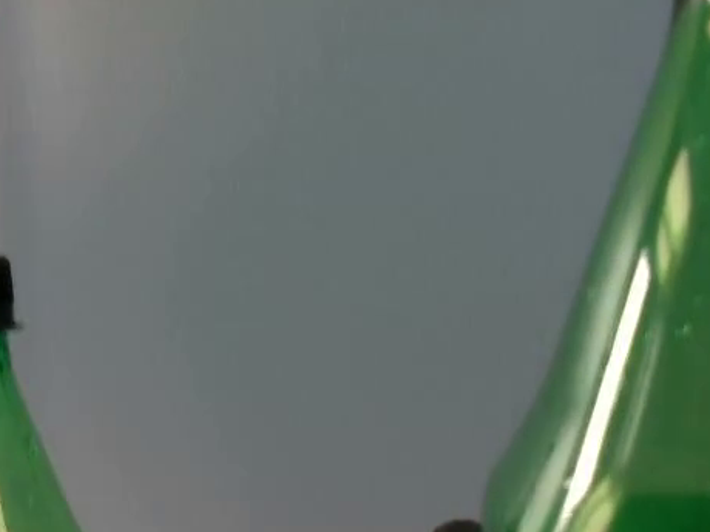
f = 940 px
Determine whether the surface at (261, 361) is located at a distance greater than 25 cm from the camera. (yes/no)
yes
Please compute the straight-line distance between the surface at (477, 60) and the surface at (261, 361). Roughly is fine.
about 14 cm
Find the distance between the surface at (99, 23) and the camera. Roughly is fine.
about 39 cm
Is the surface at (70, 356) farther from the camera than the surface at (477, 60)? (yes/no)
yes
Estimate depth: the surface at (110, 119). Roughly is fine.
about 39 cm
